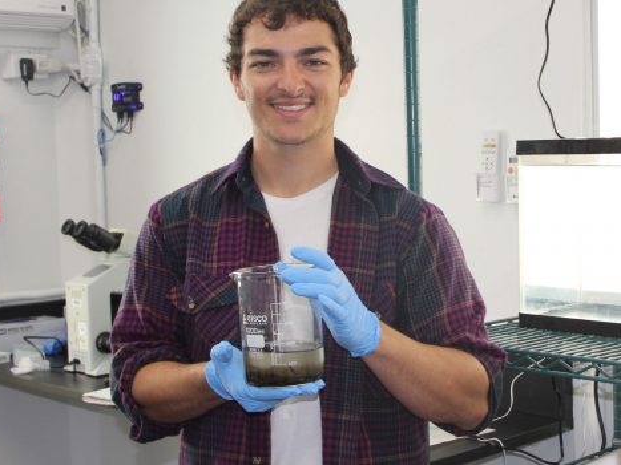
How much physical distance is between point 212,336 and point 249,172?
10.7 inches

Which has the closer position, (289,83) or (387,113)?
(289,83)

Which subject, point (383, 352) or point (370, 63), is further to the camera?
point (370, 63)

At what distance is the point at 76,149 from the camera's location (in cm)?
399

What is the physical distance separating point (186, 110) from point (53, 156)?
0.70 metres

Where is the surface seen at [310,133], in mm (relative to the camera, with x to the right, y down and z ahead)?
(0, -151, 1620)

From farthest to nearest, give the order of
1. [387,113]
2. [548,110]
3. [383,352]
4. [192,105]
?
[192,105], [387,113], [548,110], [383,352]

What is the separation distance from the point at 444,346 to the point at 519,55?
41.7 inches

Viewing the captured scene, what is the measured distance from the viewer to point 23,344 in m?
3.57

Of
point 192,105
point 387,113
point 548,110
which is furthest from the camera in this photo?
point 192,105

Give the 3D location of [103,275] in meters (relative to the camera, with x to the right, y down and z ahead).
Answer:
(-0.62, 0.13, 3.26)

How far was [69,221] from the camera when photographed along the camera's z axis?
10.4ft

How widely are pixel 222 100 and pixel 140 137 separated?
0.50 m

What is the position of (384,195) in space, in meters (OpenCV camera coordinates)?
(0.12, -0.06, 1.70)

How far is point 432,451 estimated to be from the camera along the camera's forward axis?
2.13 meters

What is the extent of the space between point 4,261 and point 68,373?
2.70 ft

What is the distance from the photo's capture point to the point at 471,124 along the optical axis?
2.58 m

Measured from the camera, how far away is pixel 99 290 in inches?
127

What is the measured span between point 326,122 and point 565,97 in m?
0.87

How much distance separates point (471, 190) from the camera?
260 cm

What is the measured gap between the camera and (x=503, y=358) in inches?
65.1

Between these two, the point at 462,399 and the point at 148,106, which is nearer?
the point at 462,399

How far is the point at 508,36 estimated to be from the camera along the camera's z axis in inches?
96.9
